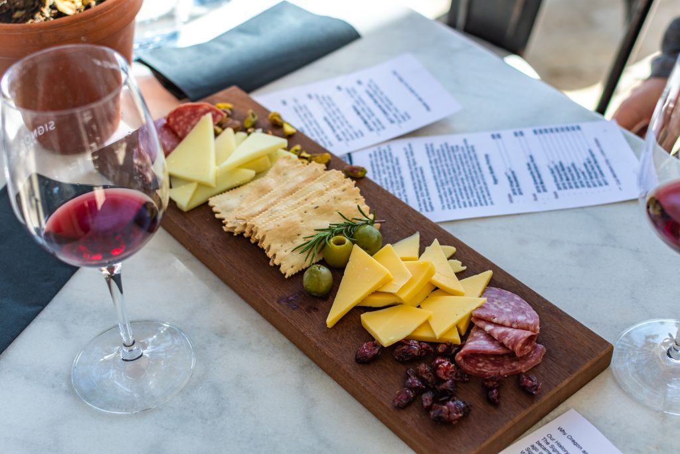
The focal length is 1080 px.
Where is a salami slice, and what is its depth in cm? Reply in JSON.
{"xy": [507, 310], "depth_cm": 75.5}
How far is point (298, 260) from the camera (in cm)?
80.0
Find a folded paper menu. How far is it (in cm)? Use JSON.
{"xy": [507, 170], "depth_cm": 93.4}
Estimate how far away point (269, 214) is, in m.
0.831
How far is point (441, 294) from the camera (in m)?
0.771
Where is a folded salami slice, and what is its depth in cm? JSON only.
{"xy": [492, 359], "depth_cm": 73.2}
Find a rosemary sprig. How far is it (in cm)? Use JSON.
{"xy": [332, 232], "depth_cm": 80.6}
